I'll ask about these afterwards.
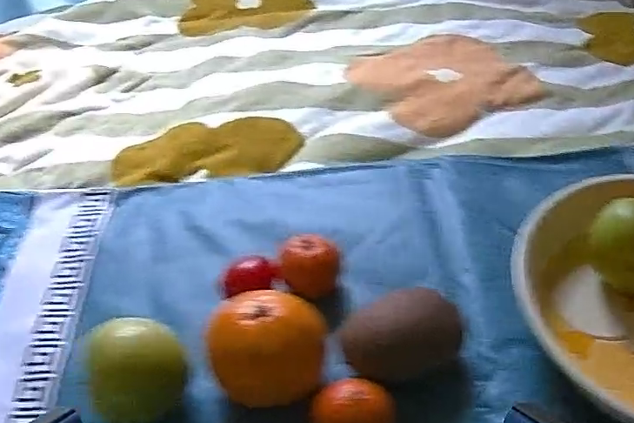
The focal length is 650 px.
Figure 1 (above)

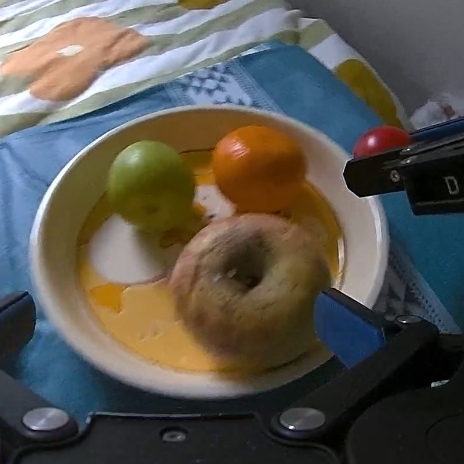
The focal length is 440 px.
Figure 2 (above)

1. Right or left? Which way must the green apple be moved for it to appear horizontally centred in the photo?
right
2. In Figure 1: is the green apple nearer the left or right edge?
right
